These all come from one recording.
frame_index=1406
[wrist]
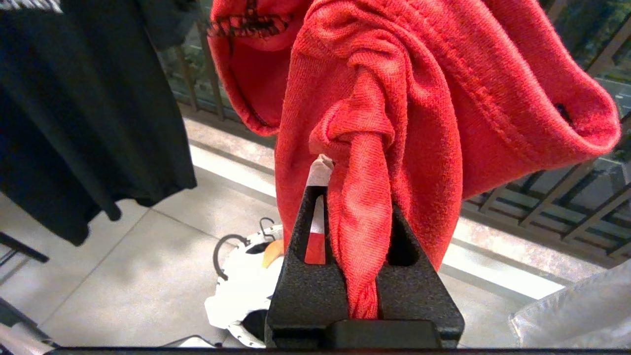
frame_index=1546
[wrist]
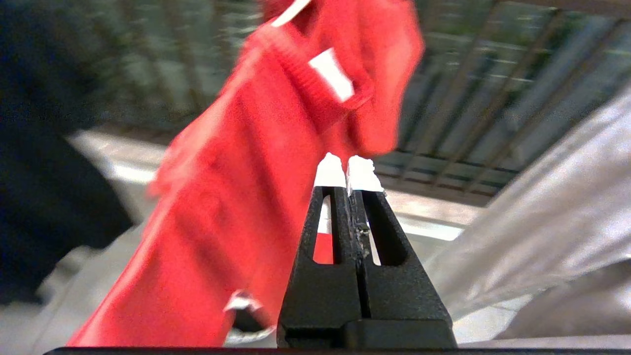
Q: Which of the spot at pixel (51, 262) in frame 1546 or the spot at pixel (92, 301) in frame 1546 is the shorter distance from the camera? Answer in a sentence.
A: Of the spot at pixel (51, 262) in frame 1546 and the spot at pixel (92, 301) in frame 1546, the shallower in depth is the spot at pixel (51, 262) in frame 1546.
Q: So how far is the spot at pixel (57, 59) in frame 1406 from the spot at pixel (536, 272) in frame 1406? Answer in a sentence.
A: A string stretched from the spot at pixel (57, 59) in frame 1406 to the spot at pixel (536, 272) in frame 1406 would measure 127.6 centimeters.
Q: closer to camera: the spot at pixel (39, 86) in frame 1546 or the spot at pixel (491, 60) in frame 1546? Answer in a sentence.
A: In the depth comparison of the spot at pixel (39, 86) in frame 1546 and the spot at pixel (491, 60) in frame 1546, the closer one is the spot at pixel (39, 86) in frame 1546.
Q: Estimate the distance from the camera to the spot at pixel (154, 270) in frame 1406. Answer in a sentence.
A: The spot at pixel (154, 270) in frame 1406 appears at a camera distance of 118.9 centimeters.
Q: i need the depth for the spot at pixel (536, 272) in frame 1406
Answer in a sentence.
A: Measured from the camera, the spot at pixel (536, 272) in frame 1406 is 96.7 centimeters away.
